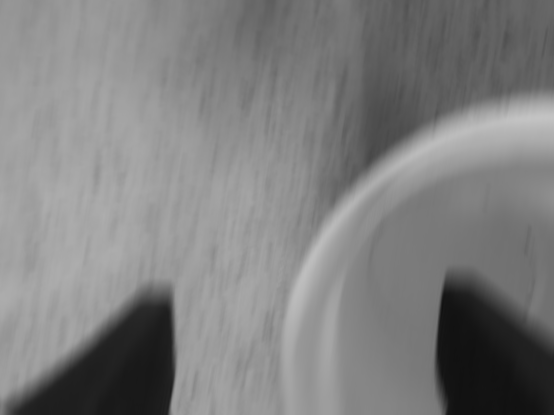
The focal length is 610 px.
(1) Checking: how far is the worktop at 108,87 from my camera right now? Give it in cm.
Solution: 24.2 centimeters.
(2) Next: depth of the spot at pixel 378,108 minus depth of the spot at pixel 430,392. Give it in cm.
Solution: 3.4 centimeters.
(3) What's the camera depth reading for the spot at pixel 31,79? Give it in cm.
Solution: 24.7 centimeters.
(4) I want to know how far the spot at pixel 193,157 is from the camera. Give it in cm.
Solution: 23.8 centimeters.
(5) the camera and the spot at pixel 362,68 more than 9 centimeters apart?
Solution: Yes.
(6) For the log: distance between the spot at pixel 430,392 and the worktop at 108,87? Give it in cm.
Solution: 16.4 centimeters.
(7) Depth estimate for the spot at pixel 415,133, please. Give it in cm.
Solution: 22.5 centimeters.
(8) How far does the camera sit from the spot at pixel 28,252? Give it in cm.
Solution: 24.9 centimeters.
